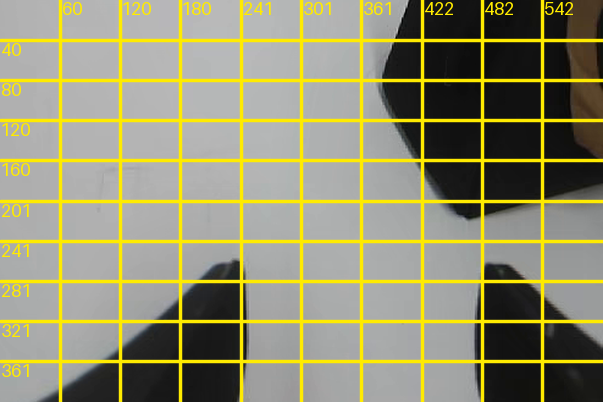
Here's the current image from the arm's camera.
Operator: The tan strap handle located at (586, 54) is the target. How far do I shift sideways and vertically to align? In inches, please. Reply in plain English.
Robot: Adjust 5.1 inches to the right and 0.0 inches up.
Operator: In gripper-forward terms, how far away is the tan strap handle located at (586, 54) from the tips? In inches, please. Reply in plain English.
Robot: Estimated 9.5 inches.
